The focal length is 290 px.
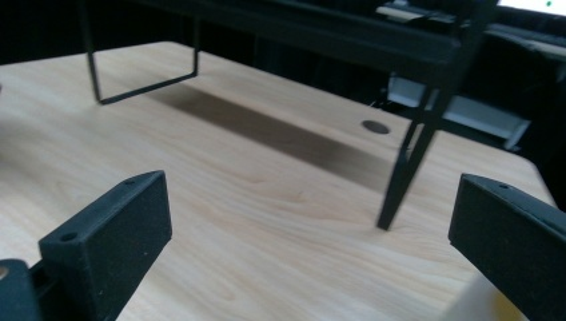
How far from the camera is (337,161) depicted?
0.330 m

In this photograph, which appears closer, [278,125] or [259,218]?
[259,218]

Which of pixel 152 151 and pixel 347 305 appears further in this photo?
pixel 152 151

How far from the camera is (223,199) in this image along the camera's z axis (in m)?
0.250

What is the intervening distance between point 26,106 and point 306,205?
1.083 ft

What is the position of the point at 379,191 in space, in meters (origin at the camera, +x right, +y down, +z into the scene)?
(0.100, 0.031, 0.295)

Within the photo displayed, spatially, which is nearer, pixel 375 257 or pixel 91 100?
pixel 375 257

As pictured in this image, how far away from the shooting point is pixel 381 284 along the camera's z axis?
0.205 metres

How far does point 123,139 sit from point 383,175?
280mm

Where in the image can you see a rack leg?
(407,166)

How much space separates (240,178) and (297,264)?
0.103 meters

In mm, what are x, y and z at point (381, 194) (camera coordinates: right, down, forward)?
(100, 33, 291)

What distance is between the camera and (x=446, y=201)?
30.0cm

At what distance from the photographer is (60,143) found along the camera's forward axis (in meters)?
0.277

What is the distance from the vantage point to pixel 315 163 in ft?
1.042

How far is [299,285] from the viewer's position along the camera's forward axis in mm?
194

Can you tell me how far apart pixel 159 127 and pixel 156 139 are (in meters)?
0.027

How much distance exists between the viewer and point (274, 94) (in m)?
0.464
